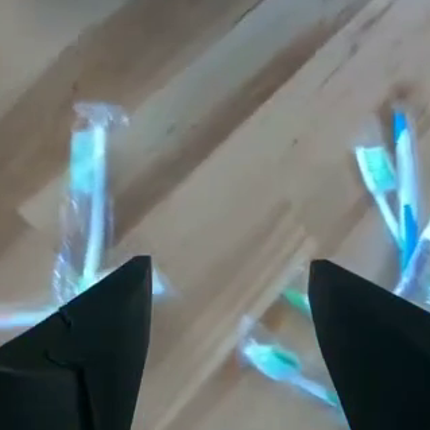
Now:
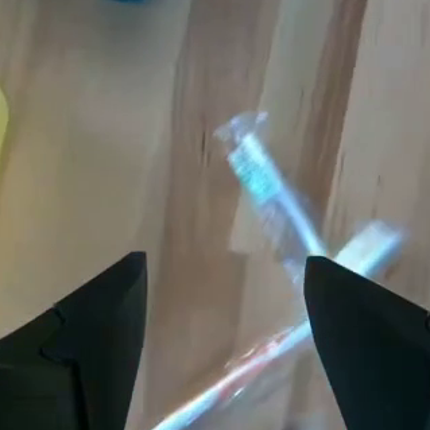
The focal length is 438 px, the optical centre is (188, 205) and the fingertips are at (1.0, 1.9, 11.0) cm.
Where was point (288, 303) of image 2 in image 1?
[35, 289]
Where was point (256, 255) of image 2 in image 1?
[38, 232]
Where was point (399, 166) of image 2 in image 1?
[206, 242]
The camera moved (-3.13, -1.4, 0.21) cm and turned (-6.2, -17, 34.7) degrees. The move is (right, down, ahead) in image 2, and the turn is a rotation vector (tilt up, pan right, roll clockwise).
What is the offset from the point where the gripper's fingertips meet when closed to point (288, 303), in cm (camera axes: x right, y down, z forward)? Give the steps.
Match in image 1: (35, 289)
Lens distortion: small
Without the rotation = (35, 289) rotated by (6.2, 17, -34.7) degrees = (221, 271)
Shift in x = 221 − 288 = -67 px
Pixels from centre = 221 − 188 = 33 px
Depth = (focal length × move right − pixels from centre × move ahead) / shift = (438 × (-3.13) − 33 × 0.21) / (-67) = (-1370.94 − 6.93) / (-67) = -1377.87 / (-67) = 20.6 cm
Right of the camera = (x − centre x) × depth / focal length = (288 − 188) × 20.6 / 438 = 4.7 cm
Down from the camera = (y − centre y) × depth / focal length = (303 − 205) × 20.6 / 438 = 4.6 cm
From the fingertips = (right, down, depth) − fingertips = (4.7, 4.6, 20.6) − (1.0, 1.9, 11.0) = (3.7, 2.7, 9.6) cm
Between the fingers? no
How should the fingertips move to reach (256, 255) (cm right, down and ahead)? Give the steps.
Match in image 1: (38, 232)
Lens distortion: small
Without the rotation = (38, 232) rotated by (6.2, 17, -34.7) degrees = (192, 226)
Shift in x = 192 − 256 = -64 px
Pixels from centre = 192 − 188 = 4 px
Depth = (focal length × move right − pixels from centre × move ahead) / shift = (438 × (-3.13) − 4 × 0.21) / (-64) = (-1370.94 − 0.84) / (-64) = -1371.78 / (-64) = 21.4 cm
Right of the camera = (x − centre x) × depth / focal length = (256 − 188) × 21.4 / 438 = 3.3 cm
Down from the camera = (y − centre y) × depth / focal length = (255 − 205) × 21.4 / 438 = 2.4 cm
From the fingertips = (right, down, depth) − fingertips = (3.3, 2.4, 21.4) − (1.0, 1.9, 11.0) = (2.3, 0.5, 10.4) cm
Between the fingers? no
